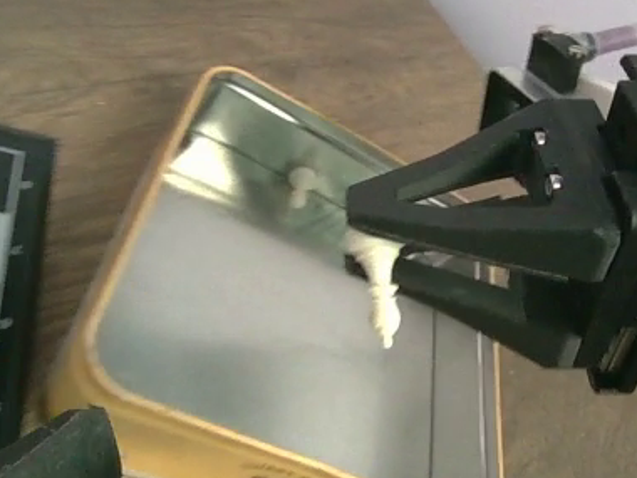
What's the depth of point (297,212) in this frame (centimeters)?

37.9

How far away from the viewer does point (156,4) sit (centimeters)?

41.4

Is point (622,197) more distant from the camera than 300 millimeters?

no

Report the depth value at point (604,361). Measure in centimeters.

21.5

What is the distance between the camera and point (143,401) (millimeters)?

220

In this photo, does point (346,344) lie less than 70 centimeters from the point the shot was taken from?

yes

